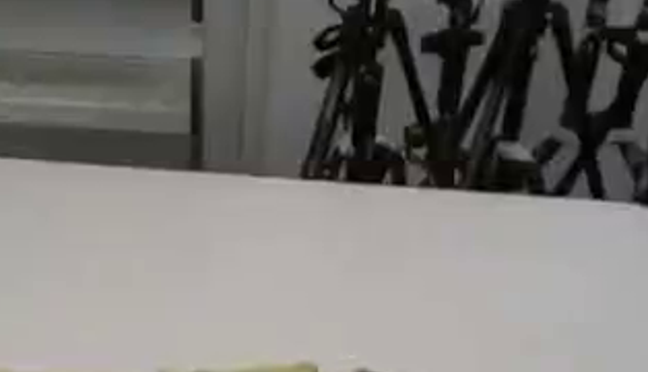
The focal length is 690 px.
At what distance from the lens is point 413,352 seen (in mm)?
382

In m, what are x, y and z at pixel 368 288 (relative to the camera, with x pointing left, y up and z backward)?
(-0.028, -0.067, -0.450)

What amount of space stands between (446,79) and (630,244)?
0.662 meters

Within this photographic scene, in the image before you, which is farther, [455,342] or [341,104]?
[341,104]

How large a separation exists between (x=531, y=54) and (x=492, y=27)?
320 mm

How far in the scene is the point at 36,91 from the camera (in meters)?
1.135

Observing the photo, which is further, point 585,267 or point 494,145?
point 494,145

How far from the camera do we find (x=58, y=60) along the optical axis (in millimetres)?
1351

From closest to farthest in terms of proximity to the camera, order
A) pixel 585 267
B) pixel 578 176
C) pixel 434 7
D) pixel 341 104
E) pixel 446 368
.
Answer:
pixel 446 368
pixel 585 267
pixel 341 104
pixel 578 176
pixel 434 7

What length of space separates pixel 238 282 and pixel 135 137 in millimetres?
1068

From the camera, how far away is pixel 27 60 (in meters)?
1.335

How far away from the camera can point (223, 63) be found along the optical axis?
1.389 metres

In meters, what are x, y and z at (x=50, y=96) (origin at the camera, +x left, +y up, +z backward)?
(0.455, 0.149, -1.112)

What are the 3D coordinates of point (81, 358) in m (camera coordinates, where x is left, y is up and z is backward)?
(0.130, -0.092, -0.348)

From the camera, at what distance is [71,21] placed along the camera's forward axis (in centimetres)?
140.5

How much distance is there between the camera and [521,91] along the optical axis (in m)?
1.233

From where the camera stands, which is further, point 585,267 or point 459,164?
point 459,164

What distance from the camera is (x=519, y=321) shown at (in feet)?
1.394

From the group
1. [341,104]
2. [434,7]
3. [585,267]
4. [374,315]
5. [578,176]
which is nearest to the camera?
[374,315]

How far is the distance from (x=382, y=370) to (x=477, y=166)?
2.860 feet

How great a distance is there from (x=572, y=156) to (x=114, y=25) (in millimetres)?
947

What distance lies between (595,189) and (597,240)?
77.9cm

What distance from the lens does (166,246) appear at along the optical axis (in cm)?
48.3
